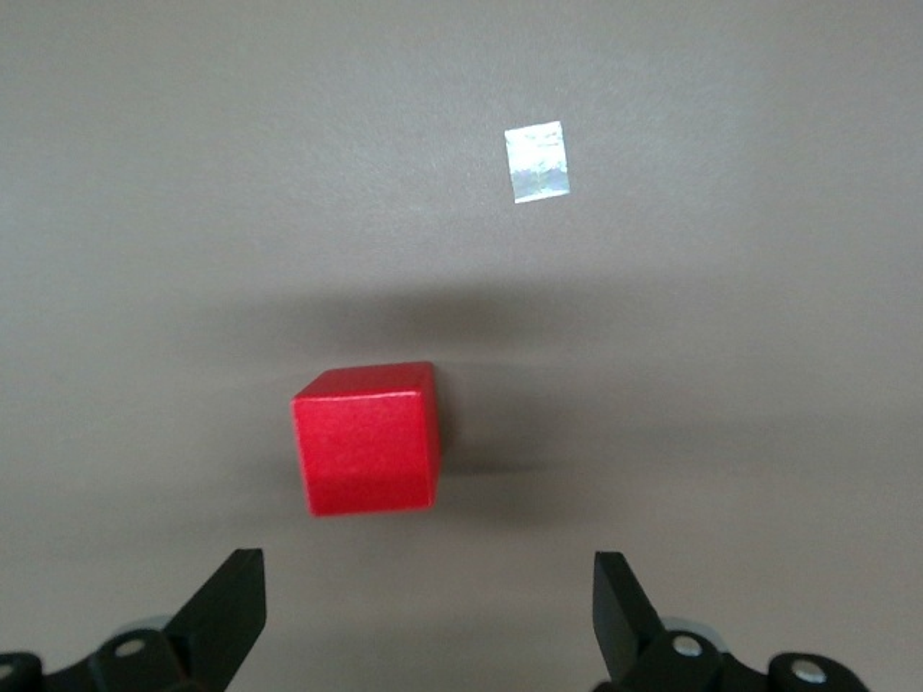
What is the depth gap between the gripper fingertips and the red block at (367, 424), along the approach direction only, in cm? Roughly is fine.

The forward distance from the fingertips along the gripper's pointing direction to the red block at (367, 424) is 4 cm.

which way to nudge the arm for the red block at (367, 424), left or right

In this image, the red block at (367, 424) sits on the gripper's left.

